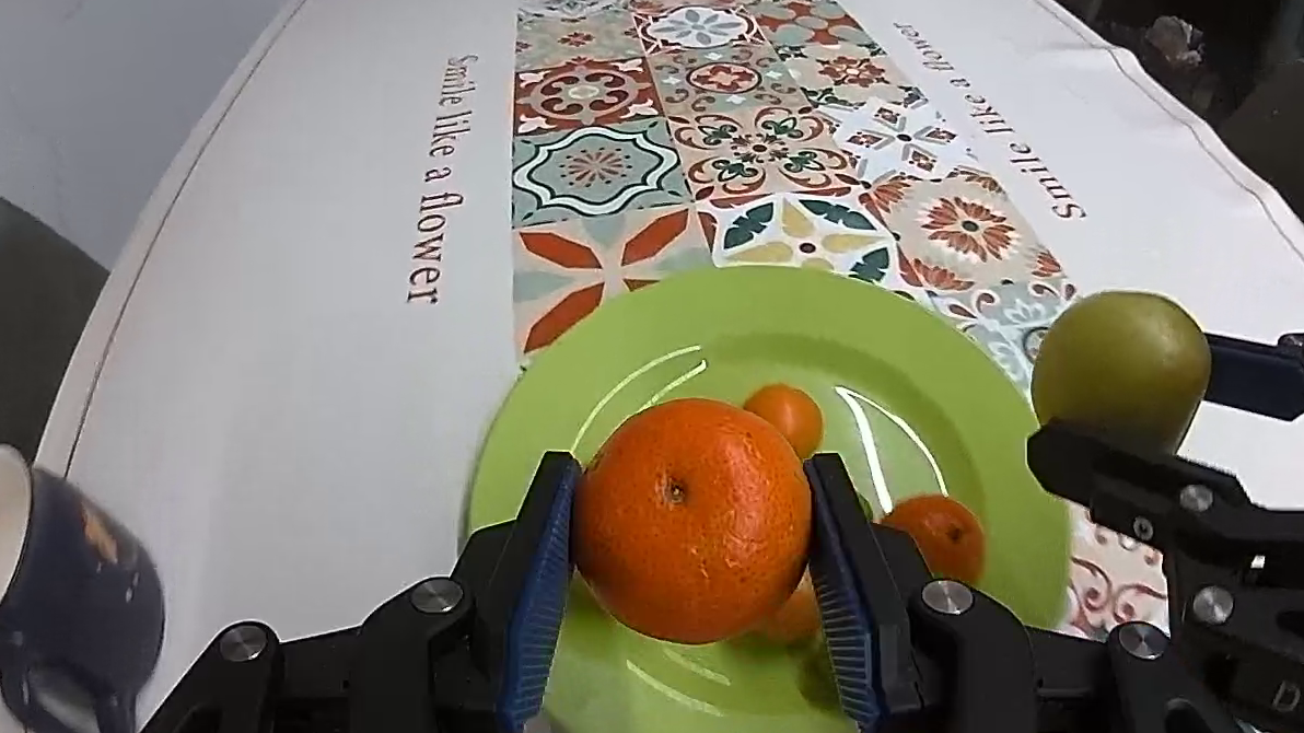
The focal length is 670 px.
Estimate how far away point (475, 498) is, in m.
0.221
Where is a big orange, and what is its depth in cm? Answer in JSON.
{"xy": [688, 526], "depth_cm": 9.3}
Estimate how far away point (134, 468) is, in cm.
23.8
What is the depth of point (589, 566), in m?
0.099
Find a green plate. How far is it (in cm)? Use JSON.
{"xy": [737, 724], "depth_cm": 17.8}
